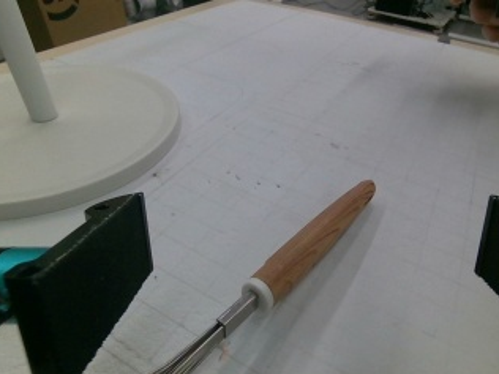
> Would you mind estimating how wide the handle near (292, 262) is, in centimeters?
Something like 1.7 cm.
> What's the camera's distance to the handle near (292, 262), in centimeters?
It's about 16.4 cm away.
